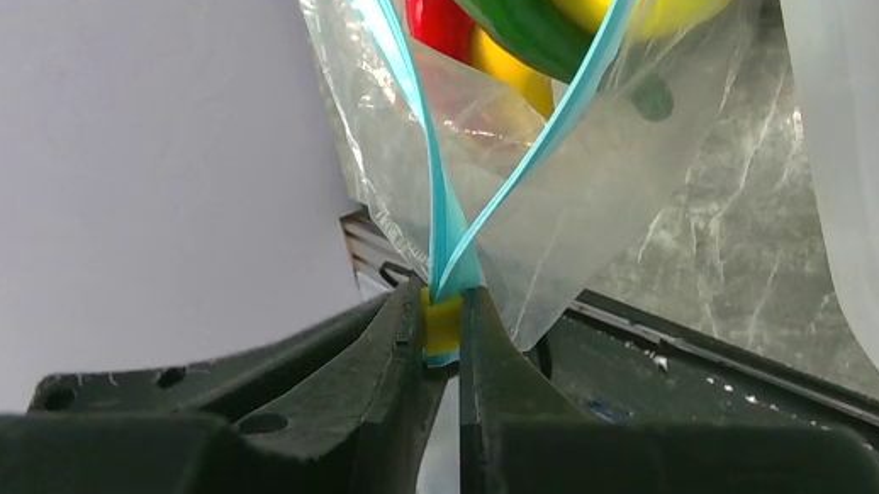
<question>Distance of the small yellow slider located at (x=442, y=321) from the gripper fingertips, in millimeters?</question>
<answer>10 mm</answer>
